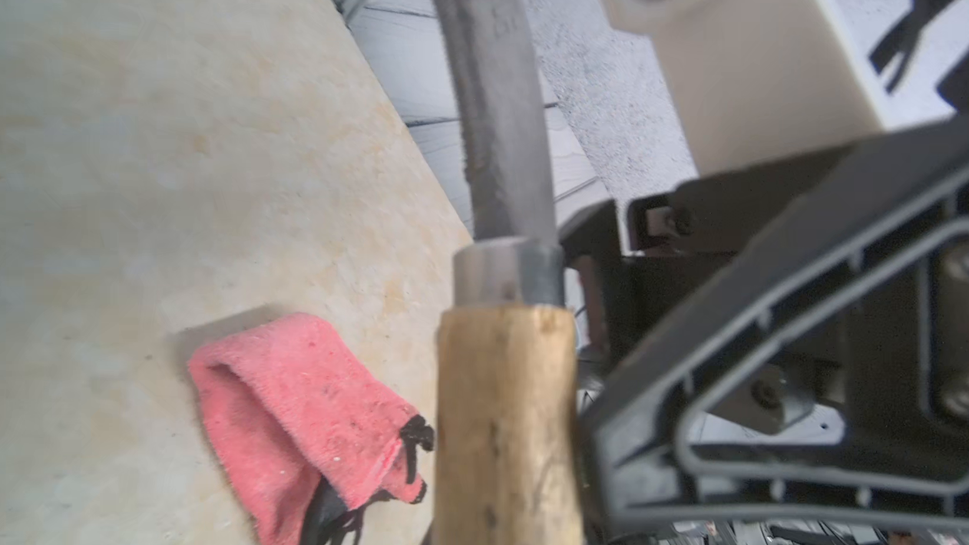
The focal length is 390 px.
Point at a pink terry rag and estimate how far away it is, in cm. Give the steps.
Location: (302, 417)
Opposite edges: (264, 325), (353, 509)
Apparent span = sqrt((353 - 264)**2 + (509 - 325)**2) = 204 px
True span ~ 12.2 cm
Depth = focal length * true span / apparent span = 390 * 12.2 / 204 = 23.3 cm
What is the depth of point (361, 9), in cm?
64.6
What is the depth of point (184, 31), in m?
0.35
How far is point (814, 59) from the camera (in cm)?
8.7
